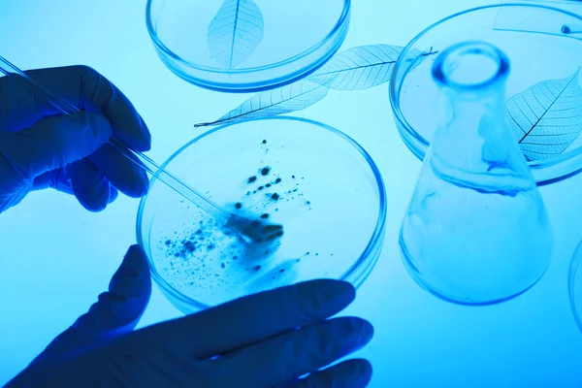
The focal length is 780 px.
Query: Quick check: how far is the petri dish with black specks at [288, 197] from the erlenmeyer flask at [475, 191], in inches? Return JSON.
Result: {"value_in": 3.4}
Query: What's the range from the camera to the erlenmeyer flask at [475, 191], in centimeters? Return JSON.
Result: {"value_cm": 24.9}
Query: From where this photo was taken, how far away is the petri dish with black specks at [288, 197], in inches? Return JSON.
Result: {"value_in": 12.2}
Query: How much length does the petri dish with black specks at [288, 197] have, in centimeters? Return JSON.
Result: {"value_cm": 9.7}
